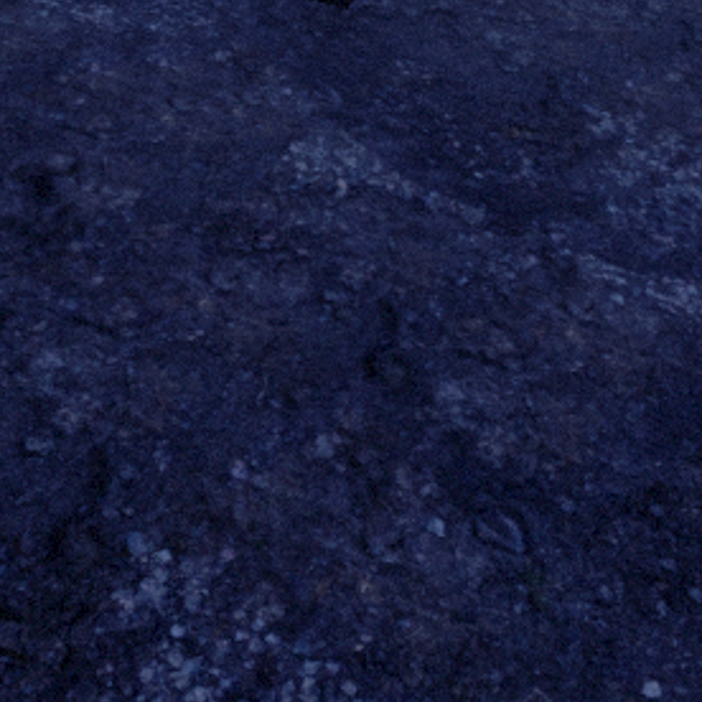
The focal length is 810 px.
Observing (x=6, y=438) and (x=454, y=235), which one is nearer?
(x=6, y=438)

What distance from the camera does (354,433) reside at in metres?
2.75

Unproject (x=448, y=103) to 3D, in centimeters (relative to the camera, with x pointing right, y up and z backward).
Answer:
(48, 123, -432)

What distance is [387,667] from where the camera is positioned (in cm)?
219

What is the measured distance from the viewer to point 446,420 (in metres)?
2.85

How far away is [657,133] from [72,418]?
3.28 m

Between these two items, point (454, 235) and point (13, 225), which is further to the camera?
point (454, 235)

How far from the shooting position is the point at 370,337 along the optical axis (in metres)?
3.08

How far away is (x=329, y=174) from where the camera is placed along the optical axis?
3.77m

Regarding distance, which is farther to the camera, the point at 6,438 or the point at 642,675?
the point at 6,438

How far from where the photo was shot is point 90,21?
4.47m

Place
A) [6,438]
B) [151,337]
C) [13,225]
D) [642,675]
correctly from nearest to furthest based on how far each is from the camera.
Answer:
[642,675]
[6,438]
[151,337]
[13,225]

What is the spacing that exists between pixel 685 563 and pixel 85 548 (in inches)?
72.9

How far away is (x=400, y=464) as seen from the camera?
2.69m

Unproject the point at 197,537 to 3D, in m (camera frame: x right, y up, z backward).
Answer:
(-0.47, -0.57, -2.39)

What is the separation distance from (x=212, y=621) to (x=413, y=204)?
7.01 feet

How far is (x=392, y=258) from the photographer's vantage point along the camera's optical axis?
3422mm

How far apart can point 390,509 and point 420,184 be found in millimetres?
1772

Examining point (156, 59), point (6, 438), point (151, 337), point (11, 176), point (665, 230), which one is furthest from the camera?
point (156, 59)

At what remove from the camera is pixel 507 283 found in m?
3.40

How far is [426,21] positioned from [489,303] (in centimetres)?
234

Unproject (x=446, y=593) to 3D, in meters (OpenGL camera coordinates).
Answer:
(0.28, -0.73, -2.38)

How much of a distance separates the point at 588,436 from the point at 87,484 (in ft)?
5.59
